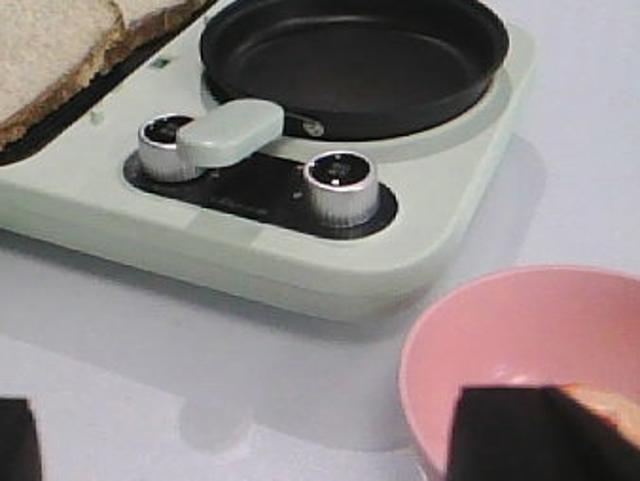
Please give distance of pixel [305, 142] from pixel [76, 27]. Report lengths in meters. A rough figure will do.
I'd say 0.15 m.
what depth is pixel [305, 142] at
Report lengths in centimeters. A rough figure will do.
Around 45 cm.
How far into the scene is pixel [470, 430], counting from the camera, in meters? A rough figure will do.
Estimated at 0.10 m.
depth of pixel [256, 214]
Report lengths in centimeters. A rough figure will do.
It's 41 cm away.
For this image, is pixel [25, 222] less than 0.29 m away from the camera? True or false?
False
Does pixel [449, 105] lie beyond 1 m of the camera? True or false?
False
